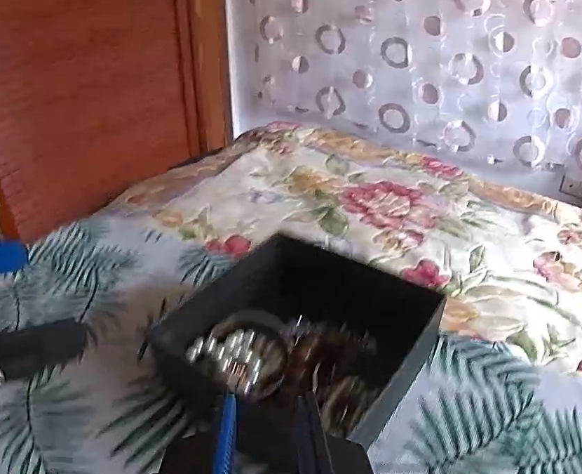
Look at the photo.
the wooden wardrobe @ (22, 35) z distance from camera = 0.740 m
depth of the spot at pixel (555, 444) = 0.208 m
true distance the spot at pixel (515, 87) to the wooden wardrobe @ (22, 35) = 1.795 m
the spot at pixel (515, 87) distance from viewpoint = 1.628 m
the spot at pixel (265, 139) vs the spot at pixel (47, 106) nearer camera = The spot at pixel (47, 106)
the spot at pixel (350, 292) depth value = 0.281 m
viewer distance to the spot at pixel (92, 277) = 0.363 m
the spot at pixel (533, 460) distance from lens = 0.201 m
